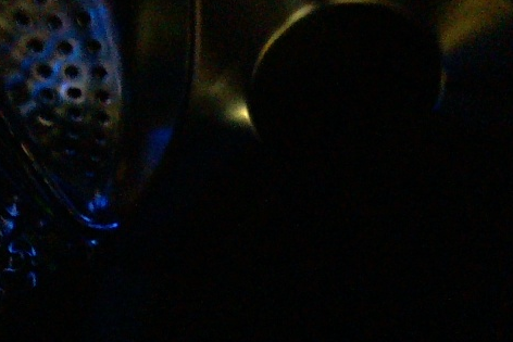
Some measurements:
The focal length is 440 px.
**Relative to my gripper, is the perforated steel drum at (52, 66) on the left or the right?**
left

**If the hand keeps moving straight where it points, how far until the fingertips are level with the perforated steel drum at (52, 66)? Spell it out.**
twenty centimetres

